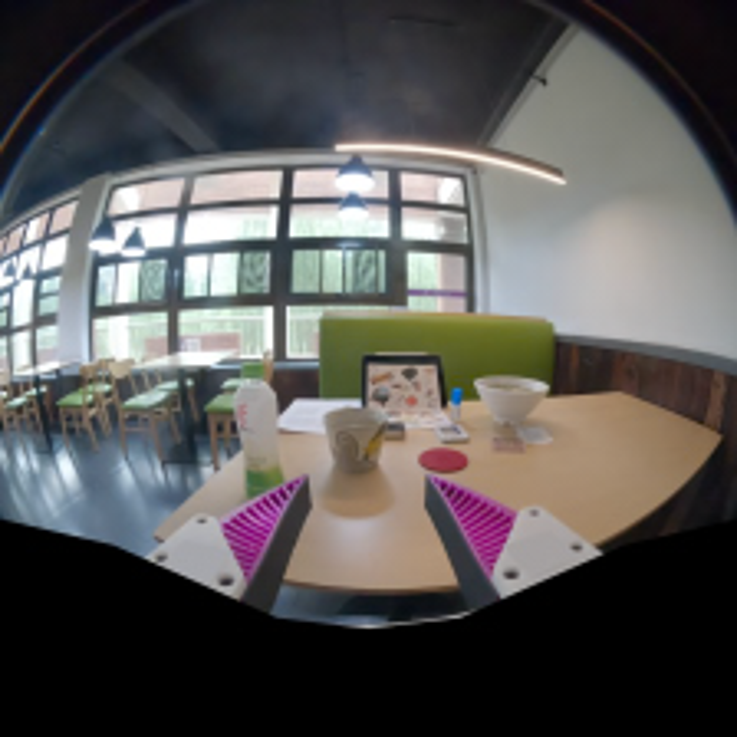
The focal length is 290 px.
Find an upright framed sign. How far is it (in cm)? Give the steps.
Location: (403, 383)
Endpoints: (363, 384), (442, 384)
Apparent size = 442 - 363 = 79 px
Physical size ≈ 24.0 cm
Distance = focal length · physical size / apparent size = 290 · 24.0 / 79 = 88.1 cm
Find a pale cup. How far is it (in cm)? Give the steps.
Location: (353, 442)
Endpoints: (330, 440), (380, 440)
Apparent size = 380 - 330 = 50 px
Physical size ≈ 7.8 cm
Distance = focal length · physical size / apparent size = 290 · 7.8 / 50 = 45.2 cm
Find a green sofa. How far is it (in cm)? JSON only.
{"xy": [432, 340], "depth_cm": 144.0}
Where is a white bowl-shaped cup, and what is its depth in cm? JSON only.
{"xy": [511, 403], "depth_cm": 60.2}
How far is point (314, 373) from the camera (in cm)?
308.5
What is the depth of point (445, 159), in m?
2.801
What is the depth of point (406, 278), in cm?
330.7
